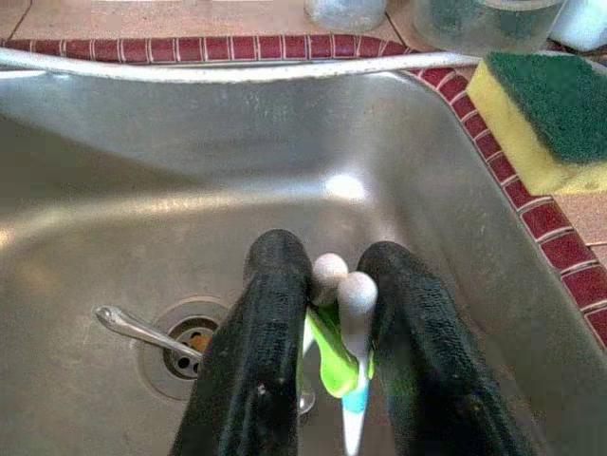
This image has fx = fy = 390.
Can you measure the drain at x=183, y=361 to the surface at x=496, y=299? (in metres)
=> 0.236
Say the depth of the drain at x=183, y=361. (in metres)
=> 0.305
If I'm looking through this camera, how far away is the surface at x=596, y=294? (in metres)
=> 0.172
In three-dimensional space, how far apart are the surface at x=568, y=206 and the surface at x=226, y=30? (in metres)
=> 0.262
Which is nearest the camera out of the surface at x=568, y=206 and the surface at x=226, y=30?
=> surface at x=568, y=206
So how far is the surface at x=390, y=123 from the surface at x=506, y=338? (in metres)
=> 0.180
Range to the surface at x=506, y=338? (in metres)
=> 0.219
Distance of the surface at x=496, y=299 from the lens? (in metres)
=> 0.226
